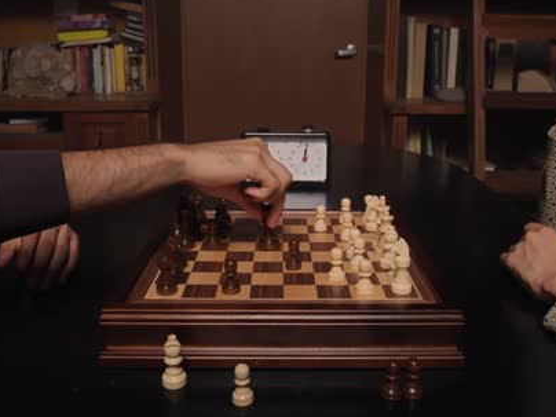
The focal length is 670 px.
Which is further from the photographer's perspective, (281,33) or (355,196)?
(281,33)

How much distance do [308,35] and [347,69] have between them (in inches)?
11.9

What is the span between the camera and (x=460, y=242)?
1.33 meters

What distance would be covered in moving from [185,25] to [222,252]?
2.95 m

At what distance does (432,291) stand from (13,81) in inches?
127

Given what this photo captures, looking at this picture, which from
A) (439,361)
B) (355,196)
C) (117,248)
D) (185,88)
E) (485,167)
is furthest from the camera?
(185,88)

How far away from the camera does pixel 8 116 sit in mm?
3578

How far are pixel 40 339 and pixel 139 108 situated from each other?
8.30ft

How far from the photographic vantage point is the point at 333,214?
1.41m

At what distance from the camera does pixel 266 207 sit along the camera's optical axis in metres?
1.20

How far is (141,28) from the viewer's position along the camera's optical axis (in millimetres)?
3593

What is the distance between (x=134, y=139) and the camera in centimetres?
337

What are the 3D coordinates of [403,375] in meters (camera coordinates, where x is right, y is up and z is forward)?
(0.15, -0.20, 0.82)

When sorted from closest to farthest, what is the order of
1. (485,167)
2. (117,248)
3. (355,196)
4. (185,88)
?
(117,248) < (355,196) < (485,167) < (185,88)

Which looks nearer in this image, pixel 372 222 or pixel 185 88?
pixel 372 222

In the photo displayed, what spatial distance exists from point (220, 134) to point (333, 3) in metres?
1.00

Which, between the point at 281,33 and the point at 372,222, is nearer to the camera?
the point at 372,222

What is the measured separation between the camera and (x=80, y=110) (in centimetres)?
336

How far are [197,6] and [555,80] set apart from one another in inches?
77.8

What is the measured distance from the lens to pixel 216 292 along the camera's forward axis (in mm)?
960

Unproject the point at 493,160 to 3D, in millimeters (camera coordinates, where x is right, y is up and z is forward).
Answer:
(1207, 270, 3768)

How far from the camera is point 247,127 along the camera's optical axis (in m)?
4.05

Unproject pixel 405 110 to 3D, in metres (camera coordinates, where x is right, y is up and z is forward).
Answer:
(0.62, 0.48, 3.28)
